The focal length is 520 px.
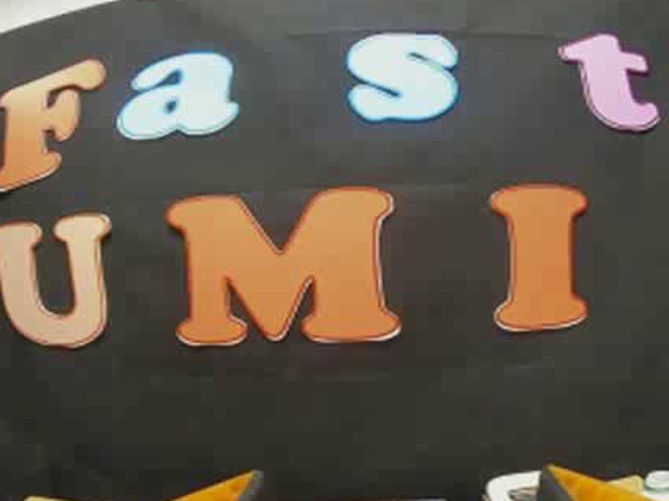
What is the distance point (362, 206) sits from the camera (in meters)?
0.802

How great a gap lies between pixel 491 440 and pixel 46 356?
820 mm

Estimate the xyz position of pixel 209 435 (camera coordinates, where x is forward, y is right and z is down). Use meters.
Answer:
(0.814, -0.223, 0.354)

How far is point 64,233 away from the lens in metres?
0.839

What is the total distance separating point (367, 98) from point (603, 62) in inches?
17.33

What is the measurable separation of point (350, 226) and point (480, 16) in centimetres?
49.8

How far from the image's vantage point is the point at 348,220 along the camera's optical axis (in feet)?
2.635

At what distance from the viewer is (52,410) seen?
0.841 m

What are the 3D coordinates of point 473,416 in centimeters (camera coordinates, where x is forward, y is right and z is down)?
(78.1, 22.4, 31.0)

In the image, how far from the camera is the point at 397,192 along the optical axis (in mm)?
800

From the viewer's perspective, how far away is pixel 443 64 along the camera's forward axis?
80.6cm

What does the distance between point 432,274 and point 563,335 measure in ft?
0.821

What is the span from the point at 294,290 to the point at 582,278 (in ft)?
1.538

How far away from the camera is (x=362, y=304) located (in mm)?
798

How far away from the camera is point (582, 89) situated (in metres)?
0.792

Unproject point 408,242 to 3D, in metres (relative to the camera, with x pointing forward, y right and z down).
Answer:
(0.798, 0.115, -0.015)

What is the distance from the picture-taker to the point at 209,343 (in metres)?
0.813

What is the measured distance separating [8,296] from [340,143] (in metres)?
0.696
